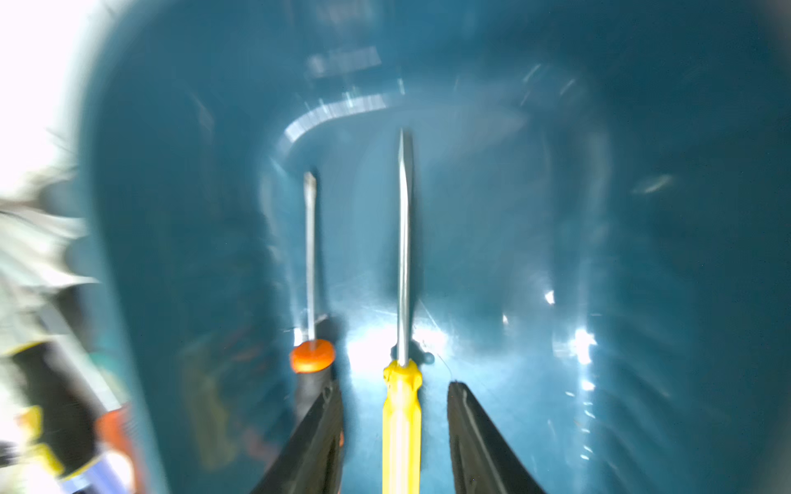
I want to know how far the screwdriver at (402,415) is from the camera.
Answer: It's about 122 mm away.
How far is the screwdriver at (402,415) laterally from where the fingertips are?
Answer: Estimate: 4 mm right.
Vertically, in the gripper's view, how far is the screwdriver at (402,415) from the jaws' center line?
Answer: A correction of 31 mm down.
